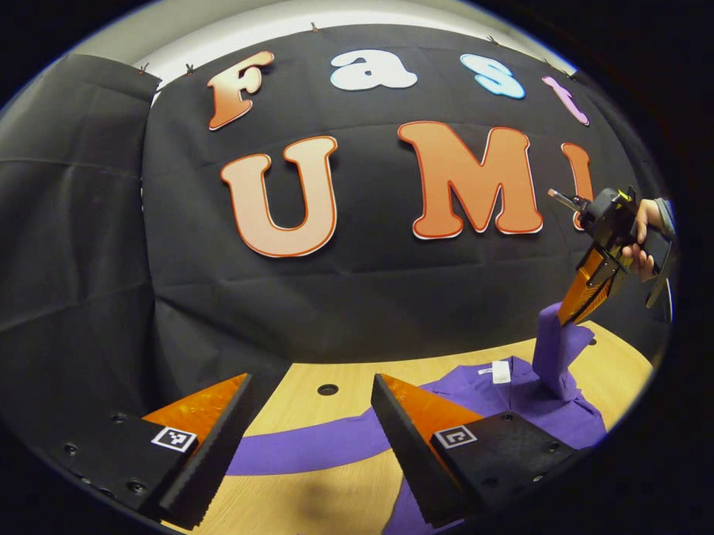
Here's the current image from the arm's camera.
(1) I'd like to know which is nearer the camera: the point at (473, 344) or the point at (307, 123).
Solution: The point at (307, 123).
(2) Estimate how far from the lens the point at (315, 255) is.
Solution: About 627 millimeters.
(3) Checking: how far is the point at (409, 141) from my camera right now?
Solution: About 522 millimeters.
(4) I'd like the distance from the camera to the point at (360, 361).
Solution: About 740 millimeters.
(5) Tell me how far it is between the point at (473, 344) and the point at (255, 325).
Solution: About 719 millimeters.
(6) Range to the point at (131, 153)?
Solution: About 462 millimeters.
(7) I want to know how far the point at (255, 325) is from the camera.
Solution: About 703 millimeters.
